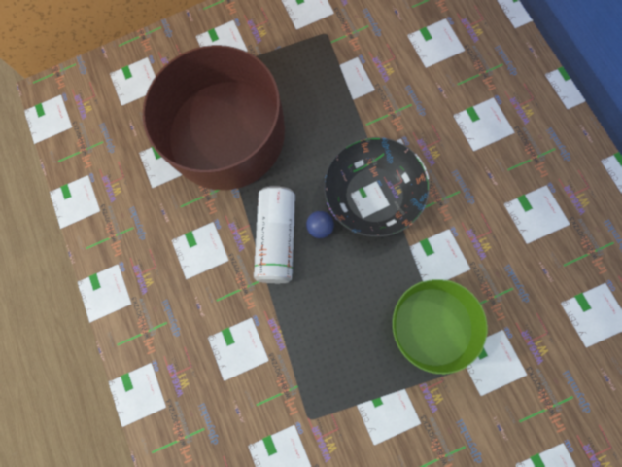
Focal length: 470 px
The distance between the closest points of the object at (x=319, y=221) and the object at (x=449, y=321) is 137 mm.
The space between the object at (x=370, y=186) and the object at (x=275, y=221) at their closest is 47 mm.
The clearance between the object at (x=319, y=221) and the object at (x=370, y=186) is 9 mm.
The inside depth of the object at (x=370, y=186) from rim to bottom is 41 mm.
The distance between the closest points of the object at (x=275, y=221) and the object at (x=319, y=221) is 19 mm.
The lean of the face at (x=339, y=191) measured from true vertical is 44°.
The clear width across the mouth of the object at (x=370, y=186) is 145 mm.
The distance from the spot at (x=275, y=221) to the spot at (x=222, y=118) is 216 mm.
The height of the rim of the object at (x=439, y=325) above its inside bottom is 46 mm.
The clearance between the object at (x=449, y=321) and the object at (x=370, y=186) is 75 mm.
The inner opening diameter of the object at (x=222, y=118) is 191 mm.
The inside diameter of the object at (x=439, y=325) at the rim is 119 mm.
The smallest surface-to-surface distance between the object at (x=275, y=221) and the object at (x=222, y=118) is 27 mm.
